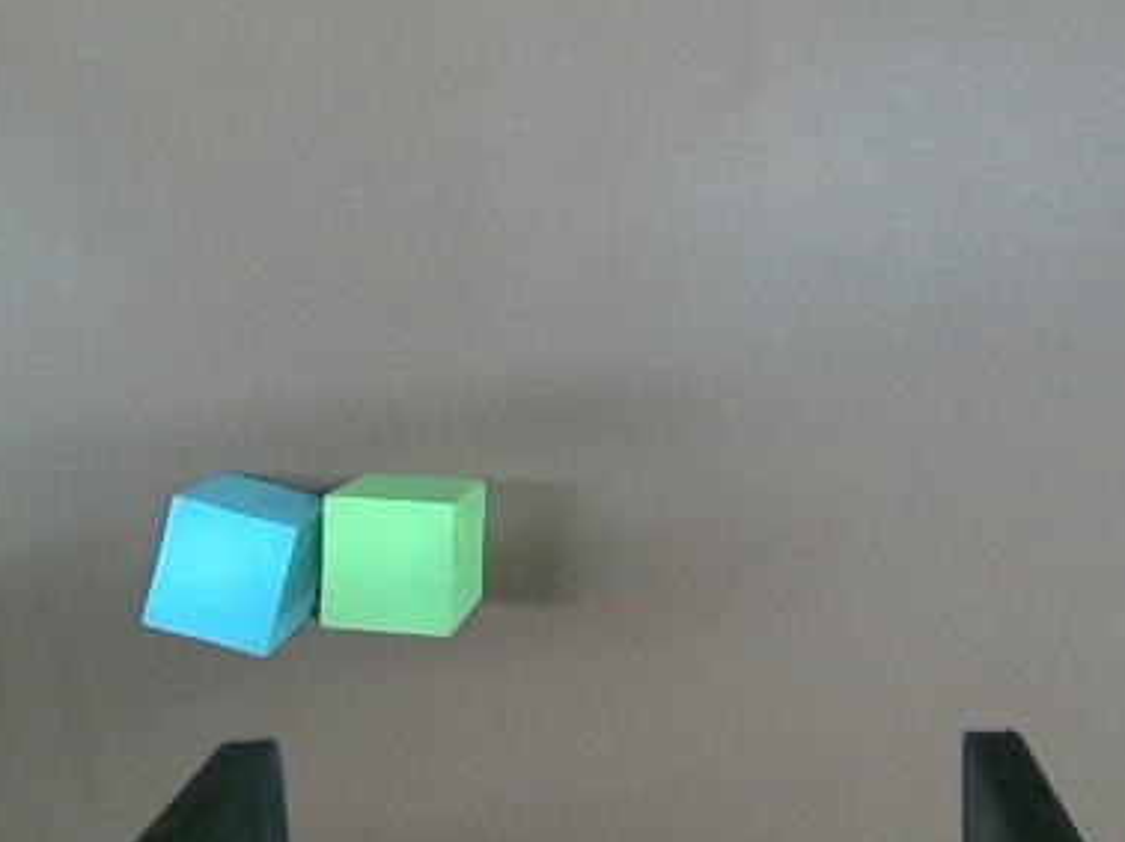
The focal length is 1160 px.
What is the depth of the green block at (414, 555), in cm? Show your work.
True size ≈ 7.1 cm
Endpoints: (321, 551), (479, 558)
Apparent size = √((479 - 321)² + (558 - 551)²) = 158 px
Distance from the camera = focal length · true size / apparent size = 1160 · 7.1 / 158 = 52.1 cm
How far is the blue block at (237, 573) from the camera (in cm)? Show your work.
True size ≈ 7.8 cm
Endpoints: (220, 643), (261, 482)
Apparent size = √((261 - 220)² + (643 - 482)²) = 166 px
Distance from the camera = focal length · true size / apparent size = 1160 · 7.8 / 166 = 54.5 cm
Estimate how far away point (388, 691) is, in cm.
57.8
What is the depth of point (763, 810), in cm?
57.9
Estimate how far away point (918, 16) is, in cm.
55.9
